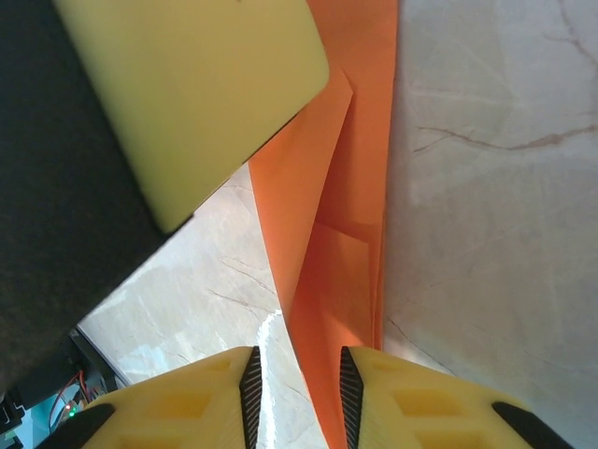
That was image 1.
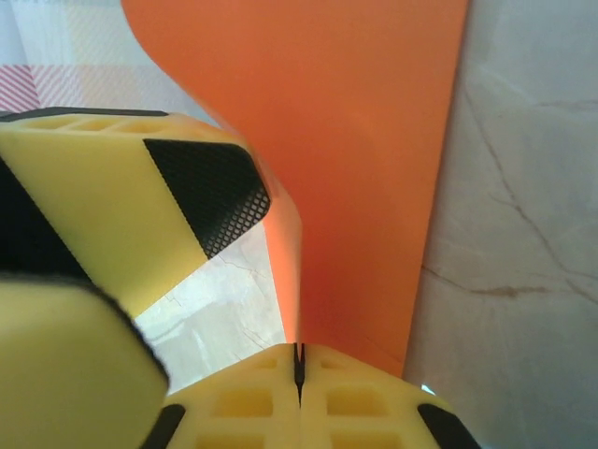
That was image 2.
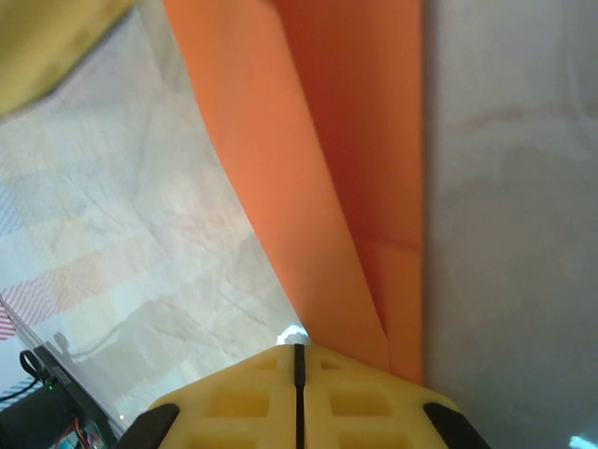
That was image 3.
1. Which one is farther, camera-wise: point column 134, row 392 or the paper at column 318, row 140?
point column 134, row 392
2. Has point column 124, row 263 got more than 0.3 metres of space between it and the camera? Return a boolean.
false
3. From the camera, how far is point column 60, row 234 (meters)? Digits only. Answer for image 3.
0.210
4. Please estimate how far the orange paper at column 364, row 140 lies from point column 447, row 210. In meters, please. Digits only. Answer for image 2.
0.020
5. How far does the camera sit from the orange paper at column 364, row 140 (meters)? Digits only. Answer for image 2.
0.071
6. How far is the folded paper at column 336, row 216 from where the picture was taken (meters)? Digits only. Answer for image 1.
0.098
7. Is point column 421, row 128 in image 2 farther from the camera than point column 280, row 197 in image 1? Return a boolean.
false
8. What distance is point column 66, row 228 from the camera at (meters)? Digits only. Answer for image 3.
0.197
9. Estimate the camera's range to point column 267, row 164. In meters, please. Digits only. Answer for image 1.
0.108
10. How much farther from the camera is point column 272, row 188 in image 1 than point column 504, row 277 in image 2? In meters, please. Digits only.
0.046
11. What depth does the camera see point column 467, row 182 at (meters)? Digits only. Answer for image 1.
0.074
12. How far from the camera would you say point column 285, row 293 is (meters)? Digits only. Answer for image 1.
0.120
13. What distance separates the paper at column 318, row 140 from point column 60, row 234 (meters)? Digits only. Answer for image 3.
0.201
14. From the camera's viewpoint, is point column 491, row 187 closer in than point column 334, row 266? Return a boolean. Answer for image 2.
true
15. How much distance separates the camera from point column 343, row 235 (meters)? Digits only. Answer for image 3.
0.070
